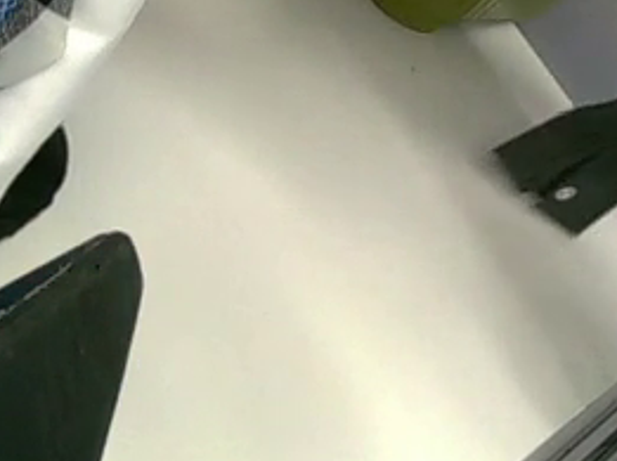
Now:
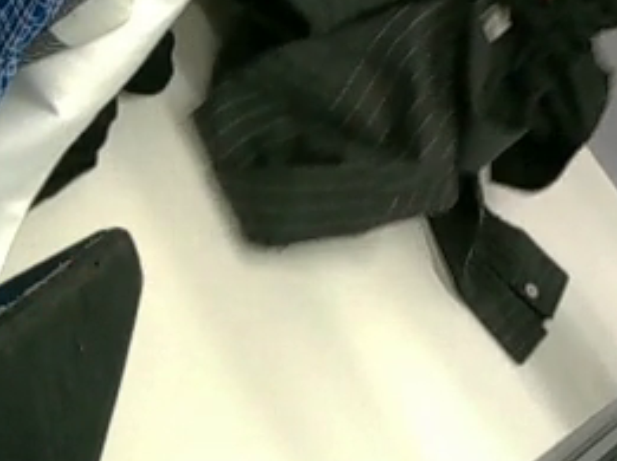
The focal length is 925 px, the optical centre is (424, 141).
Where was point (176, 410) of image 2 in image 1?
[150, 430]
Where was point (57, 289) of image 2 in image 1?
on the gripper
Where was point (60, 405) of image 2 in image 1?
on the gripper
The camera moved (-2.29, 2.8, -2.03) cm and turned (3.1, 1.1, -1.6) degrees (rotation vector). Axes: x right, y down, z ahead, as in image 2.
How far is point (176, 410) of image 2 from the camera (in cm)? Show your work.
Same point in image 1: (150, 430)
Lens distortion: small
Corrected for the turn = (150, 430) rotated by (-3.1, -1.1, 1.6) degrees = (116, 480)
Disparity in y = 480 - 410 = 70 px
Pixels from centre = 480 - 141 = 339 px
Depth = (focal length · move down - pixels from centre · move ahead) / disparity = (925 · 2.8 - 339 · (-2.03)) / 70 = (2590 - (-688.17)) / 70 = 3278.17 / 70 = 46.8 cm
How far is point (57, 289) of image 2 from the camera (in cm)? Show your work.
Same point in image 1: it moves with the camera, so can't triangulate
Depth ≈ 11.5 cm
